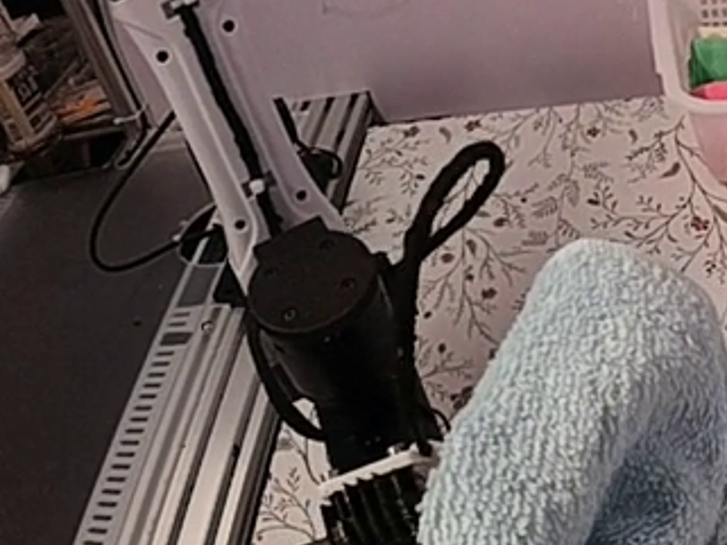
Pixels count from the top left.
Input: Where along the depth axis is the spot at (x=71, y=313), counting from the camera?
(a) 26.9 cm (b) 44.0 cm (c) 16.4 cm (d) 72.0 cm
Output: (d) 72.0 cm
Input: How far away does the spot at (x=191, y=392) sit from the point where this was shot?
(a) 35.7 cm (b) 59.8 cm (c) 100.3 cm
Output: (b) 59.8 cm
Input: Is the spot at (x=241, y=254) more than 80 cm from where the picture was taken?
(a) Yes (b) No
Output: (b) No
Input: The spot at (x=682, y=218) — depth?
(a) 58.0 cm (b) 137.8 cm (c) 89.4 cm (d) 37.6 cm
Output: (a) 58.0 cm
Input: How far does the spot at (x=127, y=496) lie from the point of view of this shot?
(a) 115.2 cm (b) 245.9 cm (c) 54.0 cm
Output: (c) 54.0 cm
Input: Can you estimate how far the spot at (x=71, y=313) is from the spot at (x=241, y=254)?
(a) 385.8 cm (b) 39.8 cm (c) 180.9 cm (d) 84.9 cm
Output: (b) 39.8 cm
